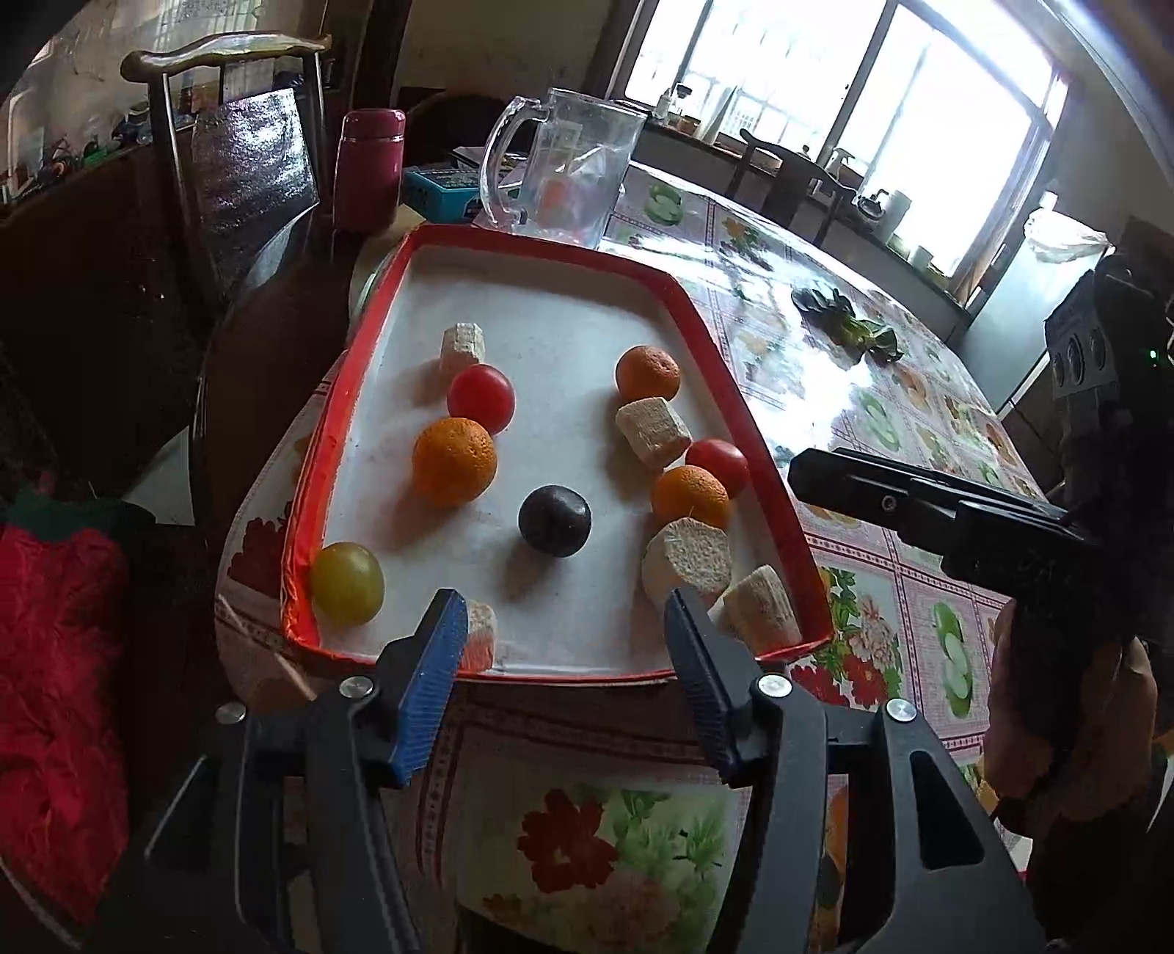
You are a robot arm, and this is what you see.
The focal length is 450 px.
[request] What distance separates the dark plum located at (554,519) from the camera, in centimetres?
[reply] roughly 16.7 cm
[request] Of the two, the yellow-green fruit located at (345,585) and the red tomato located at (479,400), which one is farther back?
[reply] the red tomato
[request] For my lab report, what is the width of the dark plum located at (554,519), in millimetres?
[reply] roughly 28 mm
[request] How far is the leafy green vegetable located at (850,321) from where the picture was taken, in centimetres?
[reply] roughly 44.1 cm
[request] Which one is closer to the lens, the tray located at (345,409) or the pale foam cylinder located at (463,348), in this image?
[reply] the tray
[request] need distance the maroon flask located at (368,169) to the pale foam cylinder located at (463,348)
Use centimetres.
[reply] roughly 29.8 cm
